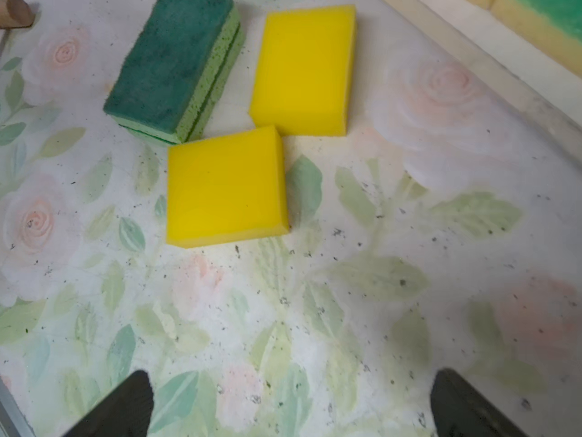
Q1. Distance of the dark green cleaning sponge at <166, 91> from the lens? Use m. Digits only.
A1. 0.232

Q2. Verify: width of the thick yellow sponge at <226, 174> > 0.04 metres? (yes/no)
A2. Yes

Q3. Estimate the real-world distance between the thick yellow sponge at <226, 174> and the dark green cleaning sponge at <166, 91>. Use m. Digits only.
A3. 0.079

